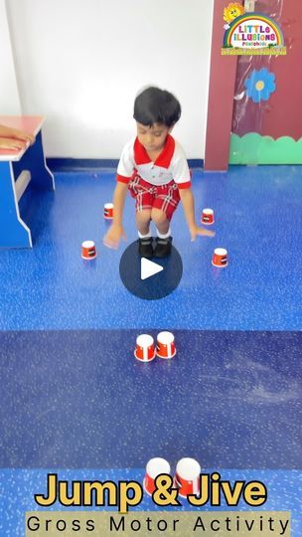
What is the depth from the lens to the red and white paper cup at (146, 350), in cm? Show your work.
Edge pixels: (144, 333), (144, 362)
Actual span across the view ~ 10.0 cm
Span in the image = 362 - 333 = 29 px
Focal length ~ 440 px
Distance = focal length * actual span / span in the image = 440 * 10.0 / 29 = 151.7 cm
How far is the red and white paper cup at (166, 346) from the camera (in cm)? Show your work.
Edge pixels: (166, 331), (166, 359)
Actual span across the view ~ 9.9 cm
Span in the image = 359 - 331 = 28 px
Distance = focal length * actual span / span in the image = 440 * 9.9 / 28 = 155.6 cm
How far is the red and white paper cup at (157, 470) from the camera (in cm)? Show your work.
Edge pixels: (168, 461), (144, 489)
Actual span across the view ~ 9.6 cm
Span in the image = sqrt((168 - 144)**2 + (489 - 461)**2) = 37 px
Distance = focal length * actual span / span in the image = 440 * 9.6 / 37 = 114.2 cm
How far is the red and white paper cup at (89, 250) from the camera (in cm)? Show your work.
Edge pixels: (88, 240), (88, 260)
Actual span across the view ~ 9.6 cm
Span in the image = 260 - 240 = 20 px
Distance = focal length * actual span / span in the image = 440 * 9.6 / 20 = 211.2 cm
